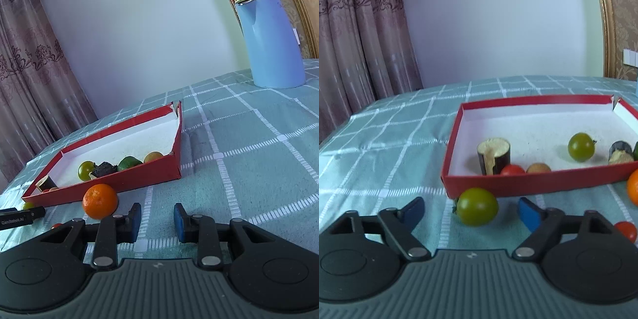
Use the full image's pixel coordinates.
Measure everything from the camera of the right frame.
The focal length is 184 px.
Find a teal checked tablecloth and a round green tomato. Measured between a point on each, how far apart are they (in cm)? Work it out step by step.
Teal checked tablecloth: pixel (378, 137), depth: about 33.4 cm
Round green tomato: pixel (478, 206), depth: about 14.1 cm
Difference in the image plane: about 20.7 cm
Depth difference = 33.4 - 14.1 = 19.3 cm
Straight-line distance = sqrt(difference in the image plane^2 + depth difference^2) = sqrt(20.7^2 + 19.3^2) = 28.3 cm
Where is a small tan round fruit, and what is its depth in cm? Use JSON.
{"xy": [538, 168], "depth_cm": 16.7}
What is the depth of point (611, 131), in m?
0.238
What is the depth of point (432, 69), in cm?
115.9
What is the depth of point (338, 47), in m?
0.551
